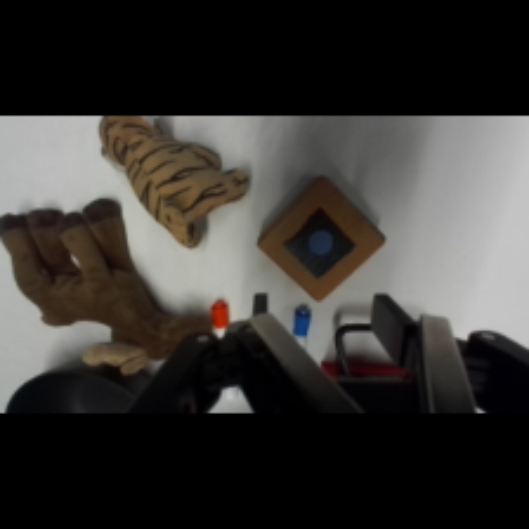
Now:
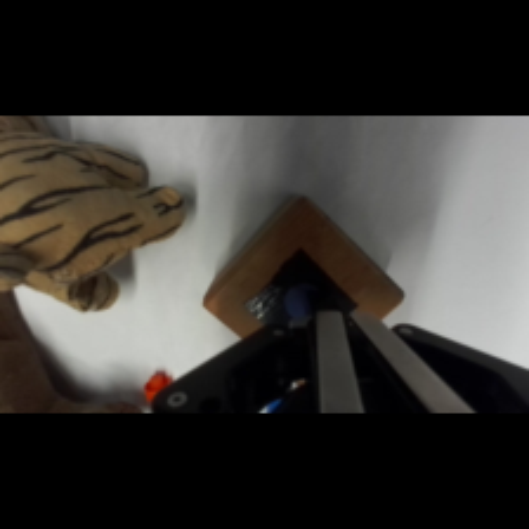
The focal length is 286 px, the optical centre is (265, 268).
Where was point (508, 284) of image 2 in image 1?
[461, 239]
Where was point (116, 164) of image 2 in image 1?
[208, 155]
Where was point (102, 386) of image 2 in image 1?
[180, 309]
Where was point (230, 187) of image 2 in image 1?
[273, 171]
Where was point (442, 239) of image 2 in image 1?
[415, 207]
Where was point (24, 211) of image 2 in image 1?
[173, 178]
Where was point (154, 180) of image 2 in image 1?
[225, 167]
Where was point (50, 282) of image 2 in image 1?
[182, 219]
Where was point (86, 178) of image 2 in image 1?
[198, 162]
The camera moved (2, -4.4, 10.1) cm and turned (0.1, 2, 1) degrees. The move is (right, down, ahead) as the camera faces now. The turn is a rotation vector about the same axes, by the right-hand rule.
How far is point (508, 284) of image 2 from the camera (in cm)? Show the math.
In image 1: (461, 239)
Lens distortion: small
Without the rotation = (461, 239) rotated by (-0.1, -2, -1) degrees = (446, 237)
Shift in x = 446 − 508 = -62 px
Pixels from centre = 446 − 265 = 181 px
Depth = (focal length × move right − pixels from centre × move ahead) ÷ shift = (286 × 2 − 181 × 10.1) ÷ (-62) = (572 − 1828.1) ÷ (-62) = -1256.1 ÷ (-62) = 20.3 cm
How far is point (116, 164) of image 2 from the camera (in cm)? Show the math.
In image 1: (208, 155)
Lens distortion: small
Without the rotation = (208, 155) rotated by (-0.1, -2, -1) degrees = (196, 156)
Shift in x = 196 − 116 = 80 px
Pixels from centre = 196 − 265 = -69 px
Depth = (focal length × move right − pixels from centre × move ahead) ÷ shift = (286 × 2 − (-69) × 10.1) ÷ 80 = (572 − (-696.9)) ÷ 80 = 1268.9 ÷ 80 = 15.9 cm
